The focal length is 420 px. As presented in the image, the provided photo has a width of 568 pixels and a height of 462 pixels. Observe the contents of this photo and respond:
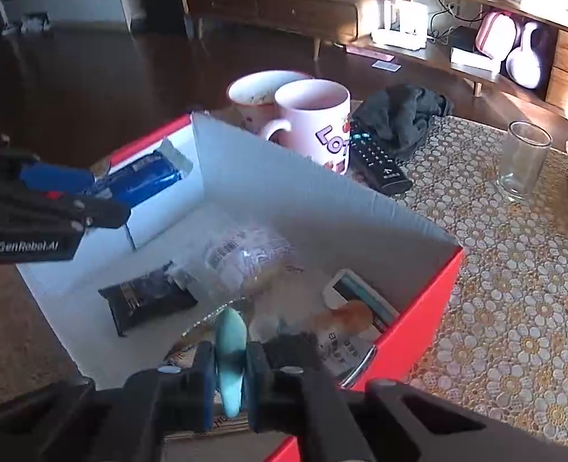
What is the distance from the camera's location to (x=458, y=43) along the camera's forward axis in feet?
5.077

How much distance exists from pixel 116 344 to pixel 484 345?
0.309 meters

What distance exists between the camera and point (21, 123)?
1.880m

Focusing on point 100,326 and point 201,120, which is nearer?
point 100,326

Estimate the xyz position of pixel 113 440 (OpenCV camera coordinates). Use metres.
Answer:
(-0.027, 0.035, 0.060)

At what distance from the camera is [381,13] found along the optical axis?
5.702ft

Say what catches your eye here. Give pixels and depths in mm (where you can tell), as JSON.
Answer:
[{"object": "lace tablecloth", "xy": [524, 318]}, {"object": "thin teal-green stick", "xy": [230, 364], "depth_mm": 111}, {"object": "small dark packet", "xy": [149, 298], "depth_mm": 329}, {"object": "remote control", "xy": [376, 159], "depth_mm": 480}]

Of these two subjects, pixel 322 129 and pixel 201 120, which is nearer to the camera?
pixel 201 120

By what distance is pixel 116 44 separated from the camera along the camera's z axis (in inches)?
103.00

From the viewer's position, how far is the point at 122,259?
0.404 meters

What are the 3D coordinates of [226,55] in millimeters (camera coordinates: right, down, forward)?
(-288, -949, 2147)

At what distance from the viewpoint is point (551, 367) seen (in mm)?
293

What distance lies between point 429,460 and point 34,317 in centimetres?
40.1

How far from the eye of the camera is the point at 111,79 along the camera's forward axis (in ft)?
6.966

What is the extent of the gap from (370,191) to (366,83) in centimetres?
167.5

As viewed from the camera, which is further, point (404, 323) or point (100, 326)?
point (100, 326)

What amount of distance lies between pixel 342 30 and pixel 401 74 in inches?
13.37

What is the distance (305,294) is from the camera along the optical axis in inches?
14.21
